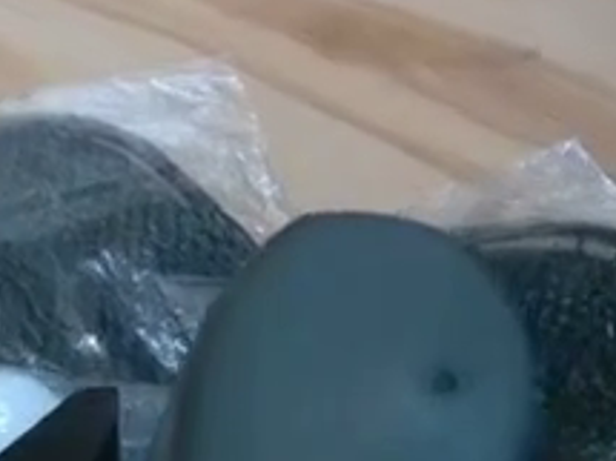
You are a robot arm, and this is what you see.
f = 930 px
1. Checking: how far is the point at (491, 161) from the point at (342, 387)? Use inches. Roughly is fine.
6 in
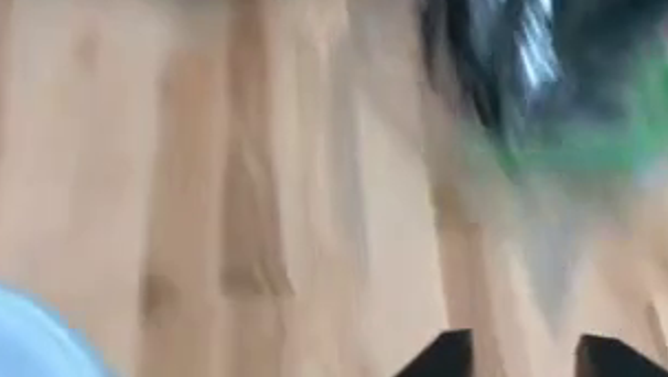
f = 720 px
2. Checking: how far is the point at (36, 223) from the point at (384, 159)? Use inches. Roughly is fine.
8 in
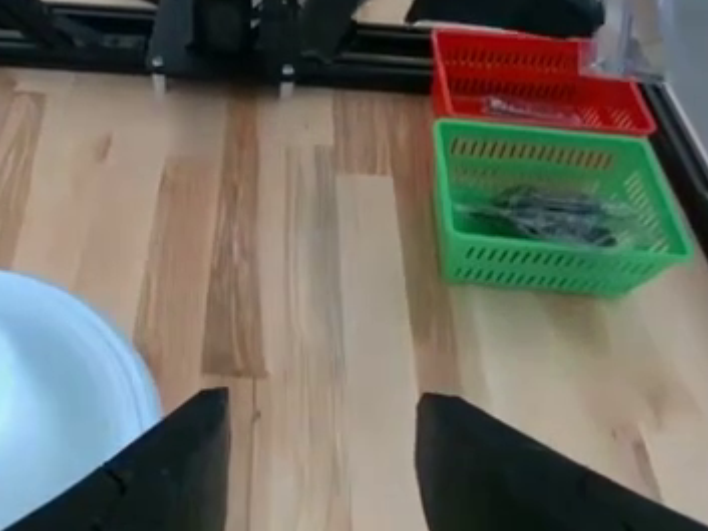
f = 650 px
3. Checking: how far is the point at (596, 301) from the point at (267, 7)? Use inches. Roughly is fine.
14 in
